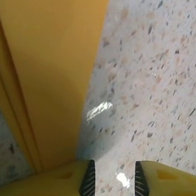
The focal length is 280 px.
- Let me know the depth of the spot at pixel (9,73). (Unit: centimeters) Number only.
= 6.2
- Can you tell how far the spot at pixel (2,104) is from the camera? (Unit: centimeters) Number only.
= 6.4
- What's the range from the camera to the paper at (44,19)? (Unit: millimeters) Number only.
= 61
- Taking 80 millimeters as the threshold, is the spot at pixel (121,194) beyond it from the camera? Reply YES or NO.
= YES
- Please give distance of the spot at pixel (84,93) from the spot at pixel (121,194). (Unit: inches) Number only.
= 2.5
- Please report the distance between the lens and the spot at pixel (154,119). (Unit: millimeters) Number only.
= 116
